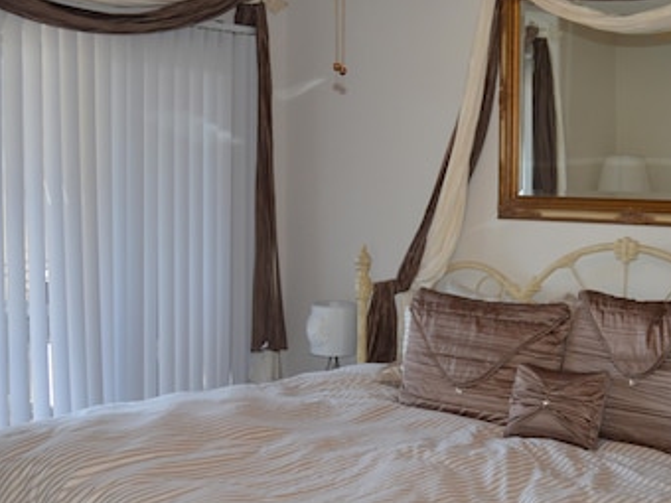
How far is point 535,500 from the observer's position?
2411mm

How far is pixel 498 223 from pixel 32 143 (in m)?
2.01

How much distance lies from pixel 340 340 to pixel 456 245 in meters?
0.69

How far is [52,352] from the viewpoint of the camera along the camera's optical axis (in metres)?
4.13

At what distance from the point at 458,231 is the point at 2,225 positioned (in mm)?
1928

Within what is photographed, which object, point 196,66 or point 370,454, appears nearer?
point 370,454

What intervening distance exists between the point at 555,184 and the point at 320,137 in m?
1.38

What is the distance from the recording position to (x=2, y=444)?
9.31 ft

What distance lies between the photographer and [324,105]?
4.89m

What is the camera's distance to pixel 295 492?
2.43 m

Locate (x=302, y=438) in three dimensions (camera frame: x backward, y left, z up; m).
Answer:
(-2.92, 0.10, -0.57)

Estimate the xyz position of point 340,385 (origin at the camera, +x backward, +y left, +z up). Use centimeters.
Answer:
(-366, -2, -51)

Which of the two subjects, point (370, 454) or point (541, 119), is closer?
point (370, 454)

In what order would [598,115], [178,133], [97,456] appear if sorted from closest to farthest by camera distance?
[97,456]
[598,115]
[178,133]

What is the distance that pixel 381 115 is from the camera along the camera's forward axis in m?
4.63

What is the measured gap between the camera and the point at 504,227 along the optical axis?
418cm

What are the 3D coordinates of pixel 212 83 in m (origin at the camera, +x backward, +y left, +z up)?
(-4.70, 0.60, 0.81)

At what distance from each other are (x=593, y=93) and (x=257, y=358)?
7.01 ft

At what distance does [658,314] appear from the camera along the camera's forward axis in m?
3.06

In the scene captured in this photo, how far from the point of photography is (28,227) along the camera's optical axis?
4.07 meters

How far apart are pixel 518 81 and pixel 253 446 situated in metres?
2.06

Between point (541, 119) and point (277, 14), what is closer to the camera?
point (541, 119)

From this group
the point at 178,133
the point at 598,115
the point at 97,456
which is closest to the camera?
the point at 97,456
